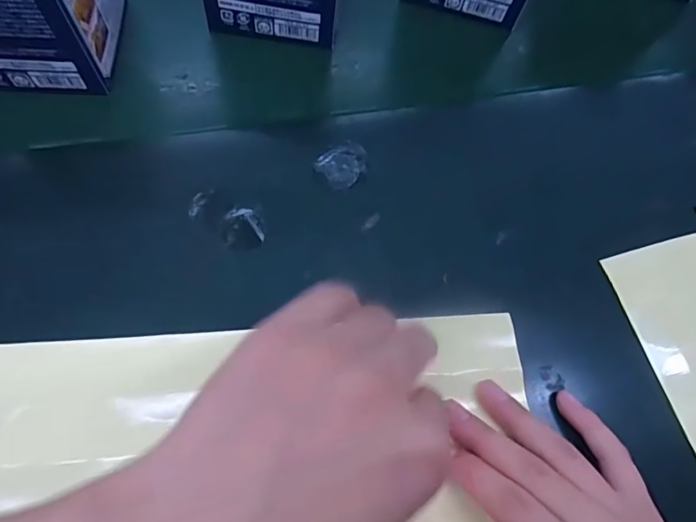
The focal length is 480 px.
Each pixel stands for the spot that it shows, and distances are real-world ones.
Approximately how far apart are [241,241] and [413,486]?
0.168 metres

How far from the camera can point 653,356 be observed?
25.2cm

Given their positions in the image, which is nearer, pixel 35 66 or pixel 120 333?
pixel 35 66

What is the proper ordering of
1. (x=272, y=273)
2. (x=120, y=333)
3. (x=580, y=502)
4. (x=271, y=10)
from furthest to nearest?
(x=120, y=333) → (x=271, y=10) → (x=272, y=273) → (x=580, y=502)

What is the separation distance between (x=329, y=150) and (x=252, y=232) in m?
0.067

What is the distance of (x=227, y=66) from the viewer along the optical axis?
0.335 meters

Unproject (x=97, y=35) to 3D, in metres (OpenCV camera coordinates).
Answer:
(-0.141, -0.126, 0.265)

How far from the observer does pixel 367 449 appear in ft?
0.397

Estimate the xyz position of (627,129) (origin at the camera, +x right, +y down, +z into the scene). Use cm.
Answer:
(21.3, -10.0, 37.4)

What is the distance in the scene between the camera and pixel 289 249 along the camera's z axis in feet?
0.842

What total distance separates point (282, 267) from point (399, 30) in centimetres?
21.7

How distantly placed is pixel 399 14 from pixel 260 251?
0.213 metres

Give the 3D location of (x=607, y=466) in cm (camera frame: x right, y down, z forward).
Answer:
(11.5, 9.1, 21.8)

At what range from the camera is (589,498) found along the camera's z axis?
0.199 metres

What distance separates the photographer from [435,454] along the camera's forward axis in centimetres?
12.7

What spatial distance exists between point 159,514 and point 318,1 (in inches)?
10.83

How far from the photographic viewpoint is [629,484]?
0.695 ft

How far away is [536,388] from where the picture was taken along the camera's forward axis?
24.3 cm

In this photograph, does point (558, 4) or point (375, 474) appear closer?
point (375, 474)

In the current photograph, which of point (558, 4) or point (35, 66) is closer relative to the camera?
point (35, 66)

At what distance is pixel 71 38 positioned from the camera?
244 mm

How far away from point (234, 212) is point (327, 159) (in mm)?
61

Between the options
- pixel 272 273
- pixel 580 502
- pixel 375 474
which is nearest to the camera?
pixel 375 474
